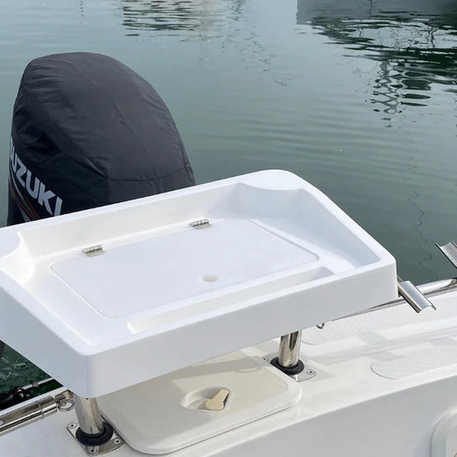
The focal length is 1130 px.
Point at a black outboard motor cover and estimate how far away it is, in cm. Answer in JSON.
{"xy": [89, 138], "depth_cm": 279.4}
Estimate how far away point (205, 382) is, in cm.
219.7
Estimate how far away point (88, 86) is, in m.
2.89
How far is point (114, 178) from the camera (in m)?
2.75
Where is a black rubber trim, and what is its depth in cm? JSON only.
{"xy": [95, 436], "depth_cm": 208.5}
